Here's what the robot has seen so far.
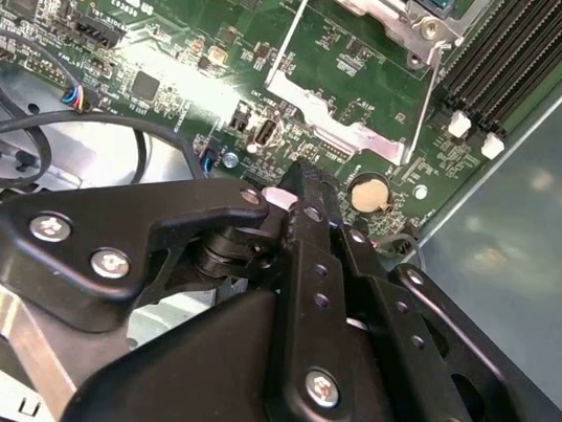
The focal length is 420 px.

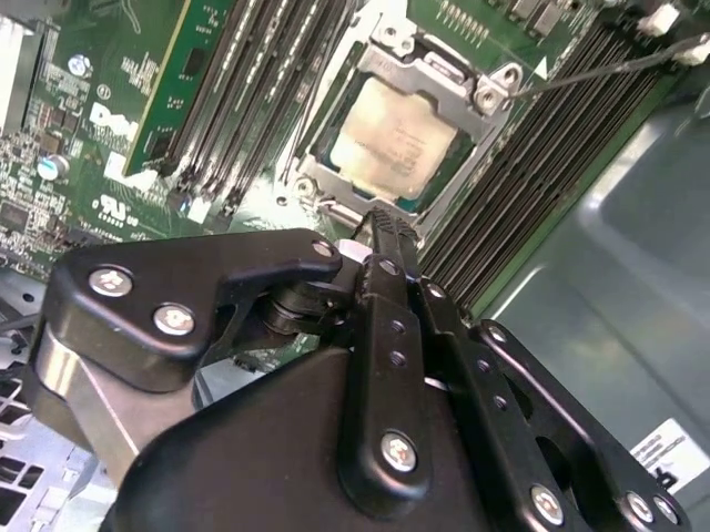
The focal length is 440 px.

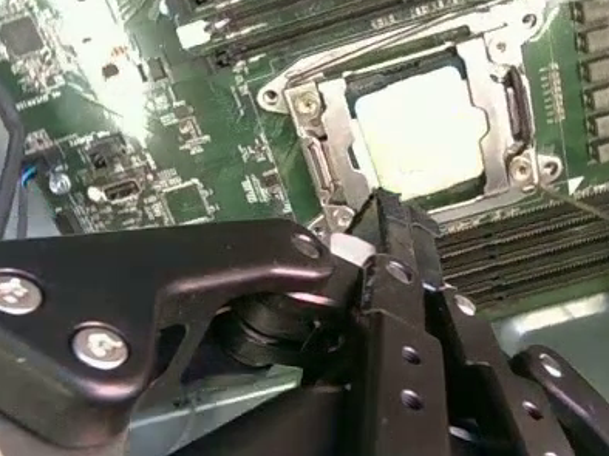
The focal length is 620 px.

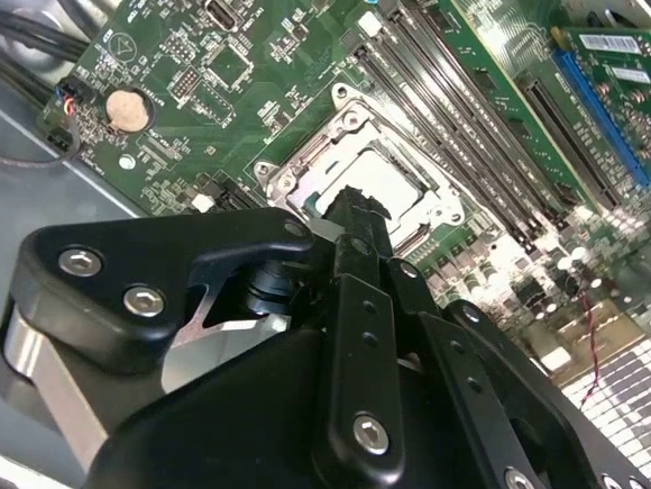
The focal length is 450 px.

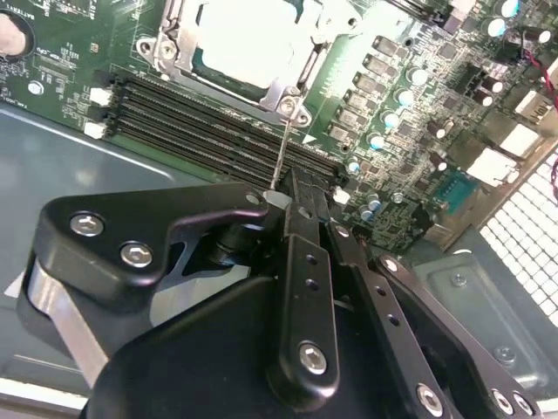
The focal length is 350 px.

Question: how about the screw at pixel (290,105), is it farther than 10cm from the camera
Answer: Yes.

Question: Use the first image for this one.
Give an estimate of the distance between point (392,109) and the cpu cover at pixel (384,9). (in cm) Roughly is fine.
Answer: It comes to 5cm.

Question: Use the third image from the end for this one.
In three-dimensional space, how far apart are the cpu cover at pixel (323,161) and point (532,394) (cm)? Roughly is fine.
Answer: 15cm or so.

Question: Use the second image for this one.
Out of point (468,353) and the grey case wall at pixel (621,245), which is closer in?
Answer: Going with point (468,353).

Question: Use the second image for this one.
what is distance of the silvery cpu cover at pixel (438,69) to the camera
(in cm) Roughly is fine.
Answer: That's 17cm.

